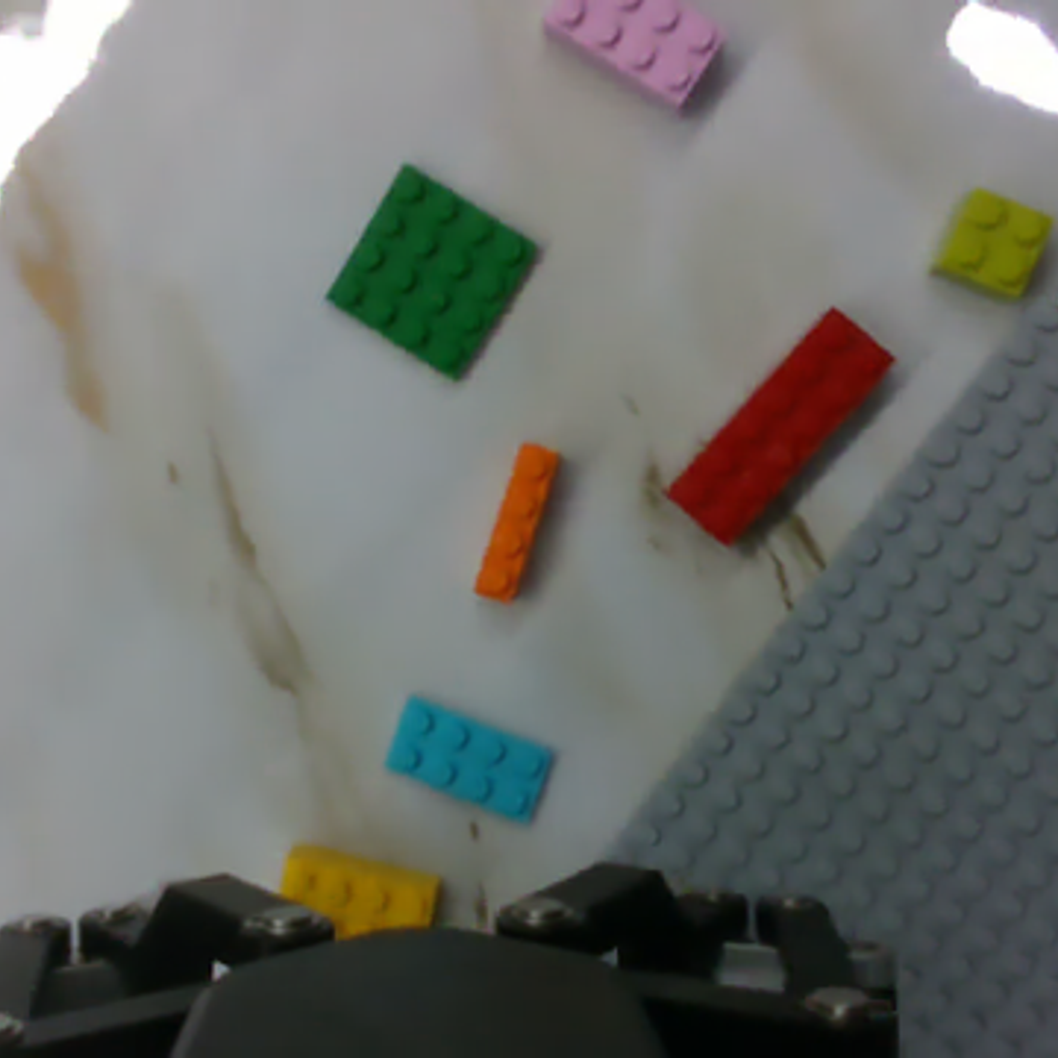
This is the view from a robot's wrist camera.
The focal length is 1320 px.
Which direction would be a mistaken instruction for sliding from the grey studded baseplate at [1027, 753] over to the red block at [830, 371] in this image, right or left?
Right.

From the camera's view, is it untrue that the grey studded baseplate at [1027, 753] is not to the left of the yellow Lego brick at [365, 894]?
No.

Once the picture is rotated 180 degrees, which would have the larger top-origin y pixel value, the red block at [830, 371] or the yellow Lego brick at [365, 894]?
The red block.

Turning the picture 90 degrees clockwise into portrait, which half would hold the red block at [830, 371], the bottom or top?
Bottom.

Counting pixel rows from the top of the image, which of the grey studded baseplate at [1027, 753] or the red block at [830, 371] has the higher row index?
The grey studded baseplate.

